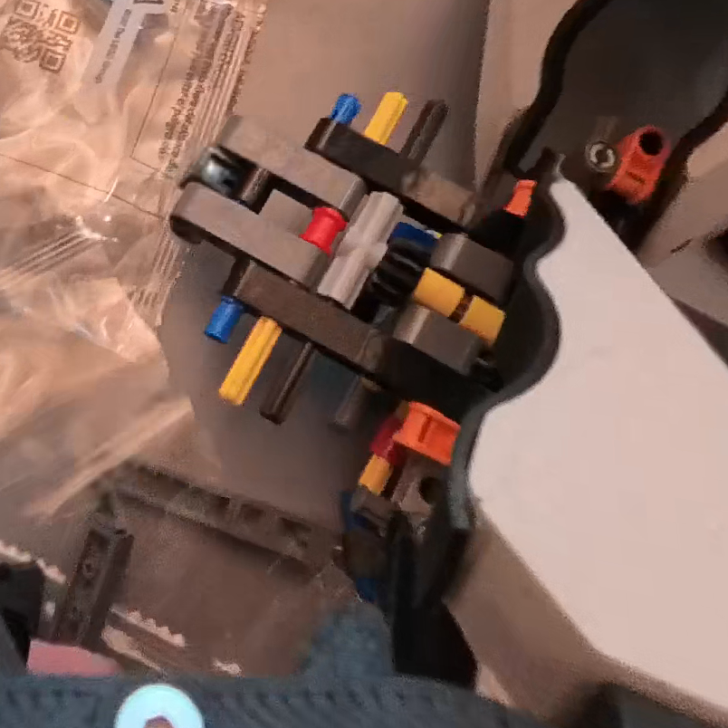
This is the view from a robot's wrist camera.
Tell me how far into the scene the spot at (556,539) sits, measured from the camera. I'd estimate 7.7 cm.
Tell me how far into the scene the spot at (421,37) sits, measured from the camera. I'd estimate 18.7 cm.
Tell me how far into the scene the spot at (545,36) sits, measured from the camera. I'd estimate 14.8 cm.
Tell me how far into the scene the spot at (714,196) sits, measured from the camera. I'd estimate 15.3 cm.
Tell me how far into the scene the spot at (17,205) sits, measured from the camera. I'd estimate 15.0 cm.
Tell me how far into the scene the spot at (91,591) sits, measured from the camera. I'd estimate 13.9 cm.
